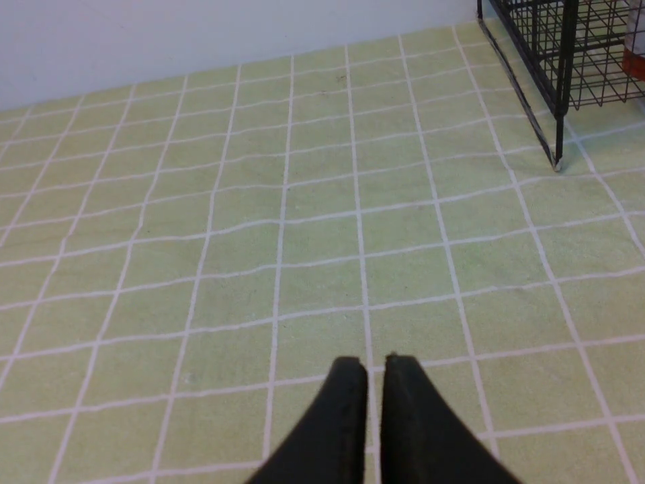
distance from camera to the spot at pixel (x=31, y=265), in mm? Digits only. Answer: 393
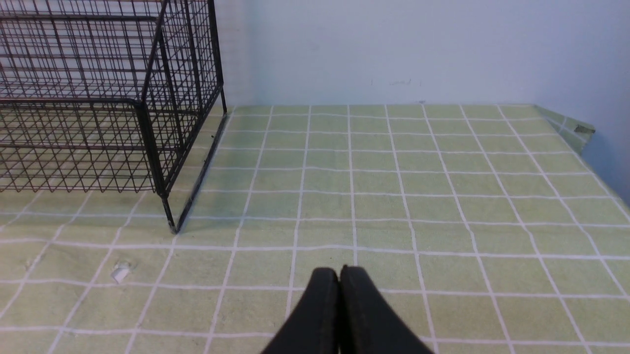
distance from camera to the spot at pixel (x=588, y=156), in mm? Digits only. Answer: 771
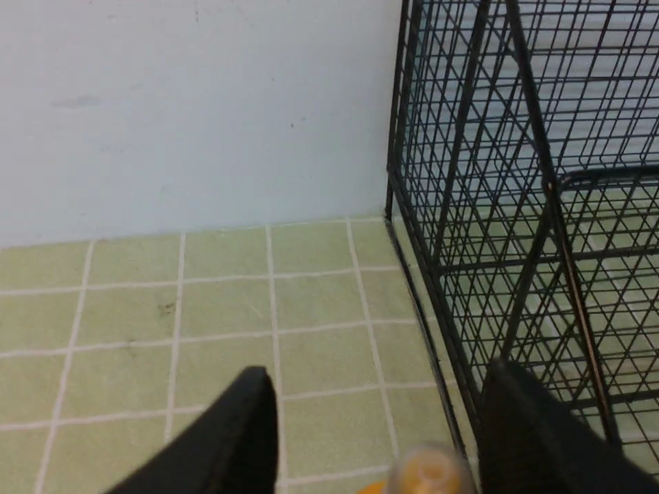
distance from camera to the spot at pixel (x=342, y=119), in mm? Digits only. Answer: 323
